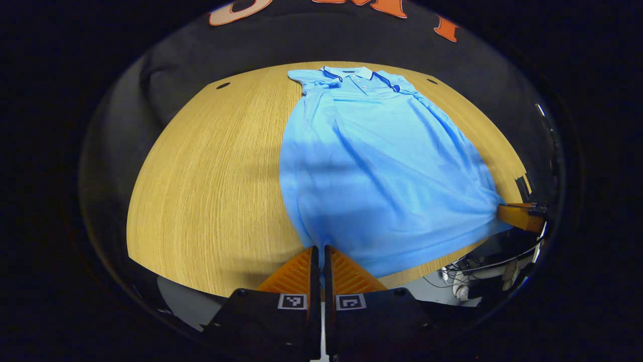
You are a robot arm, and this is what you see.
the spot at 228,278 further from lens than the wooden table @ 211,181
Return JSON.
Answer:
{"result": false}
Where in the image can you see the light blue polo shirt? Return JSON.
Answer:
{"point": [372, 166]}
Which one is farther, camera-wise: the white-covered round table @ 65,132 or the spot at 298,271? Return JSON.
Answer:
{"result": null}
